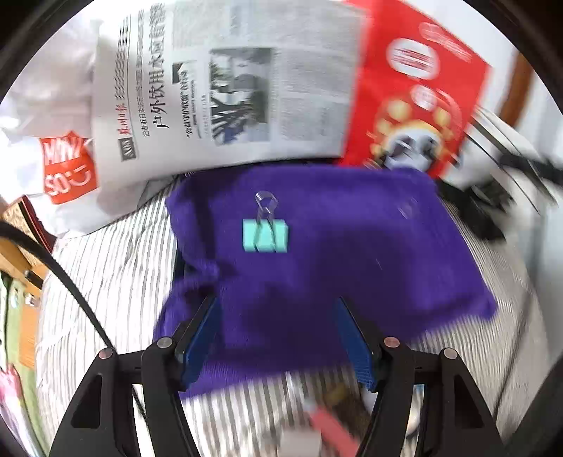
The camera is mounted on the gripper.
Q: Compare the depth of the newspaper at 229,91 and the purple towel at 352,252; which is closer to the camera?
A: the newspaper
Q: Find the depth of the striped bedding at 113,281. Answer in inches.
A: roughly 7 inches
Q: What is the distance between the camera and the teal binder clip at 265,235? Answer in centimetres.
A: roughly 19 centimetres
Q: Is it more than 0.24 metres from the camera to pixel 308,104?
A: no
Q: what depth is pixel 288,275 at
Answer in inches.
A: roughly 7 inches
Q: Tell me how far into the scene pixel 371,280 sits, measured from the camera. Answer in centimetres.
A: roughly 18 centimetres
